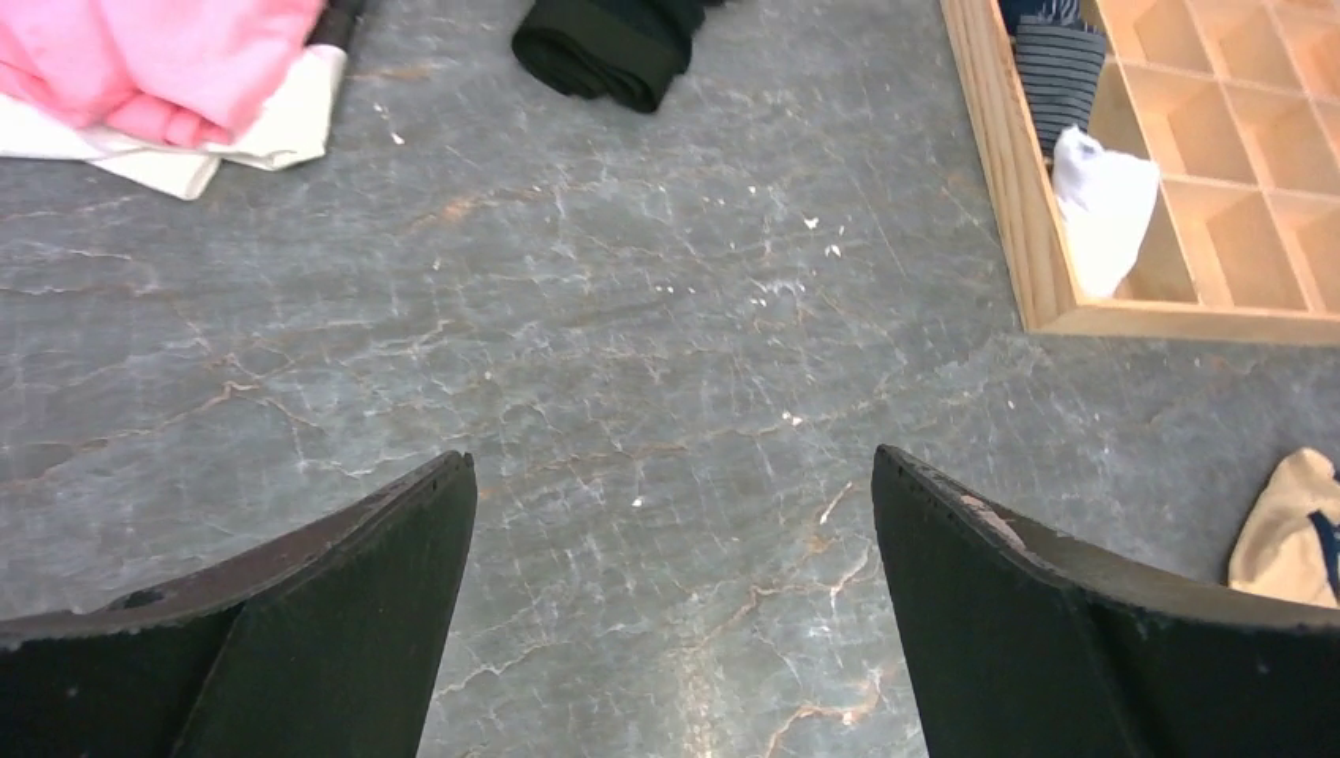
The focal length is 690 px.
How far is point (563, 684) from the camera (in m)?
0.333
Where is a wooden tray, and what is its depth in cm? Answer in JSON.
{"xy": [1215, 103], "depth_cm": 56.8}
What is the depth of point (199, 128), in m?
0.339
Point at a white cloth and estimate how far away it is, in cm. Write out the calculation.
Position in the image: (1105, 180)
Opposite edges: (1074, 267), (1113, 151)
Size in the image = sqrt((1113 - 1074)^2 + (267 - 151)^2) = 122 px
Physical size: about 7.7 cm
Distance from the camera = focal length * physical size / size in the image = 690 * 7.7 / 122 = 43.5 cm
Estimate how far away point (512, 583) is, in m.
0.342
